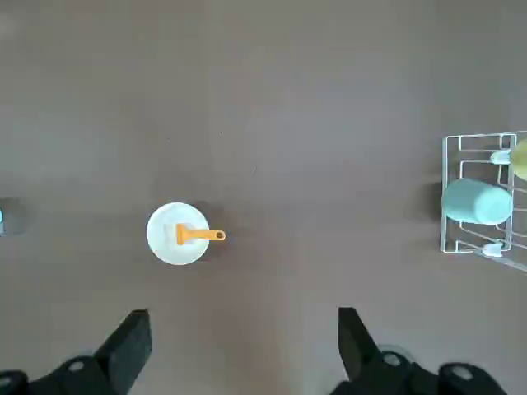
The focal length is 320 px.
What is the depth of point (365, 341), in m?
0.108
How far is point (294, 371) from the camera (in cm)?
67.1
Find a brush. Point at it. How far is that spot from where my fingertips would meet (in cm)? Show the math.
Where the fingertips would meet: pixel (247, 310), depth: about 15.6 cm
Brush: pixel (199, 235), depth: about 60.3 cm
Ahead = object depth - fingertip depth = 60.3 - 15.6 = 44.7 cm
Right of the fingertips: about -11.4 cm
Down from the fingertips: about 1.5 cm
Total distance = sqrt(ahead^2 + right^2 + down^2) = sqrt(44.7^2 + (-11.4)^2 + 1.5^2) = 46.2 cm
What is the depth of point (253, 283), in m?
0.652
